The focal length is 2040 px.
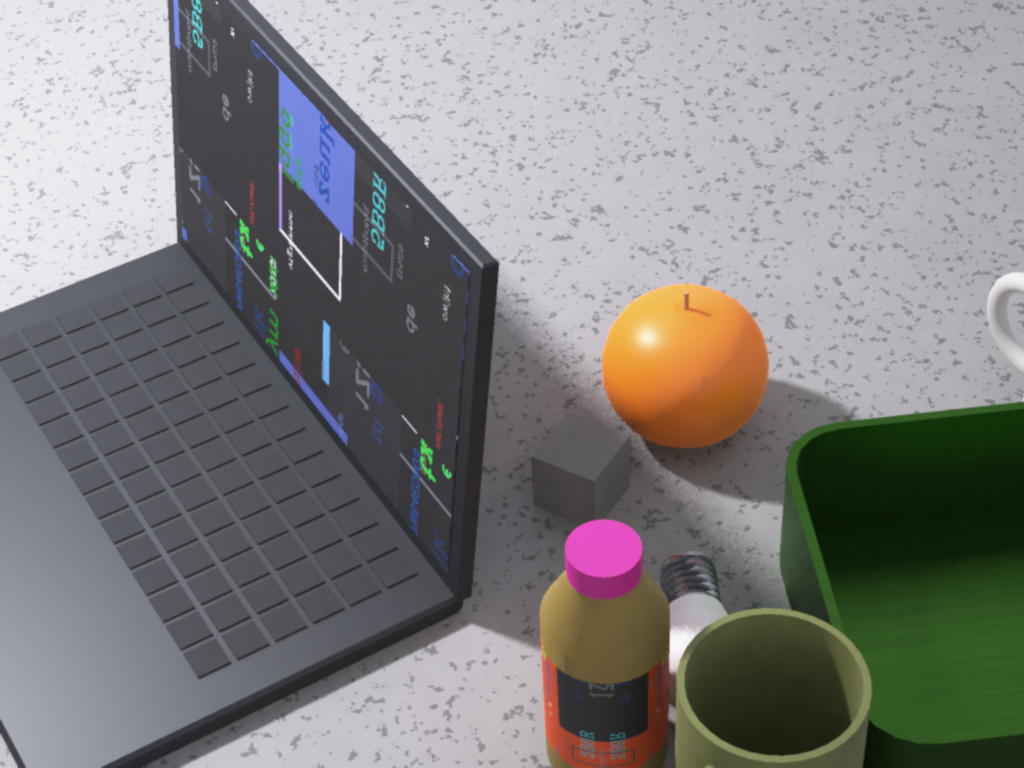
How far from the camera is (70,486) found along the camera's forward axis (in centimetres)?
98.9

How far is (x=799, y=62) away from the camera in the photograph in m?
1.241

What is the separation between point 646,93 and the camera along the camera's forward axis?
1224 millimetres

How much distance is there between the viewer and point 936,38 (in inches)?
49.34

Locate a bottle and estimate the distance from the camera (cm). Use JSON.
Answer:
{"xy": [605, 654], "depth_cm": 79.9}

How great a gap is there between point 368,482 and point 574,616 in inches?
8.21

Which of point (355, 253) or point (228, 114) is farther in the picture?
point (228, 114)

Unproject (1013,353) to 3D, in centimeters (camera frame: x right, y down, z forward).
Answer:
(24.9, -1.5, 101.1)

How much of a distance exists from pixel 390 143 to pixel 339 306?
0.898ft

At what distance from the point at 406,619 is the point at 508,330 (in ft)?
0.692

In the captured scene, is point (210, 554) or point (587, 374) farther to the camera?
point (587, 374)

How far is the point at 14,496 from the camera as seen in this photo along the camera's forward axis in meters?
0.986

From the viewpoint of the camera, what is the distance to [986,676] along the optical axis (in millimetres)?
894

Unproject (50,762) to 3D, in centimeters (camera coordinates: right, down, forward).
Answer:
(-19.7, 16.2, 87.1)

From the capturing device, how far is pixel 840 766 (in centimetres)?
76.3

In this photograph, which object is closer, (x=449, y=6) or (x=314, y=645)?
(x=314, y=645)

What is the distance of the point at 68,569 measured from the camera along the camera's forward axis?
0.950 m

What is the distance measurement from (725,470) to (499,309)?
16.6 cm
